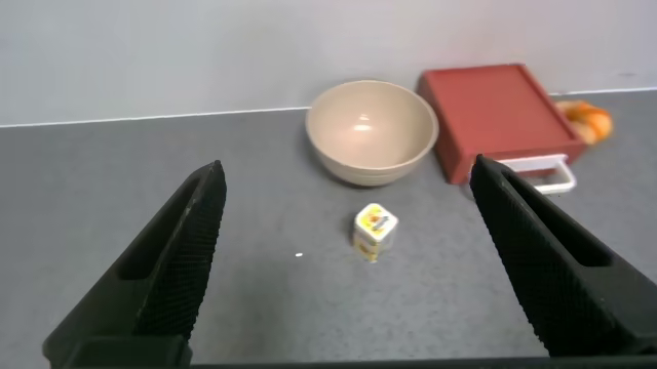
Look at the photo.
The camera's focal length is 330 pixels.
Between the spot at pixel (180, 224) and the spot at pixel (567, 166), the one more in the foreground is the spot at pixel (180, 224).
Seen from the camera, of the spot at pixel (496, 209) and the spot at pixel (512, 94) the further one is the spot at pixel (512, 94).
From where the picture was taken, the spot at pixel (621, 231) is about 492 mm away.
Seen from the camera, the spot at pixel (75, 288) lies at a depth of 464 mm.
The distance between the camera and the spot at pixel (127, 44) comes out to 563 mm.
